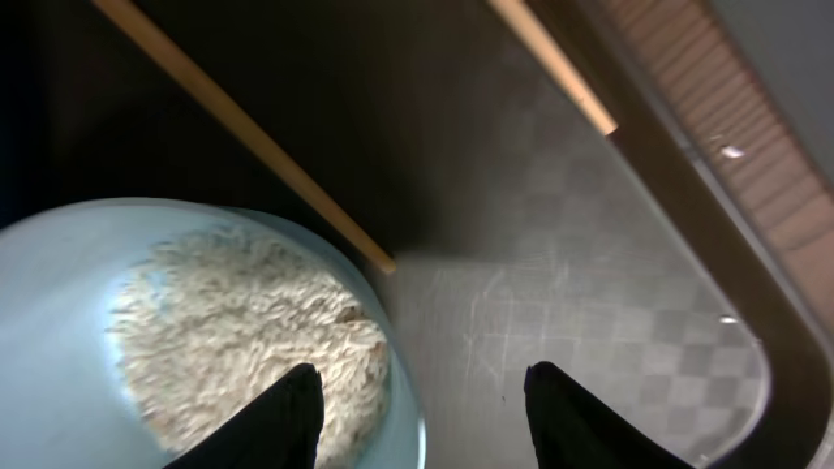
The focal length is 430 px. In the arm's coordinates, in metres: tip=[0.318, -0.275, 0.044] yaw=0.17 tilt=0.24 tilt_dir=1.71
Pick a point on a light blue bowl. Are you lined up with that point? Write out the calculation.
Light blue bowl: at (71, 422)
Spot straight below the gripper: (416, 305)
Gap right in the image ≈ -0.104 m
Gap up in the image ≈ -0.031 m
Image right, in the arm's axes = (cos(yaw), sin(yaw)) = (cos(0.17), sin(0.17)) = (0.986, 0.169)
Image up, in the arm's axes = (-sin(yaw), cos(yaw)) = (-0.169, 0.986)
Move = gap right · image right + gap up · image up = -0.104 · (0.986, 0.169) + (-0.031) · (-0.169, 0.986) = (-0.097, -0.048) m
New position = tip + move = (0.318, -0.275) + (-0.097, -0.048) = (0.221, -0.323) m
Distance to move = √((-0.097)² + (-0.048)²) = 0.108 m
Lined up (within 0.02 m)? 0.108 ≥ 0.02, so no
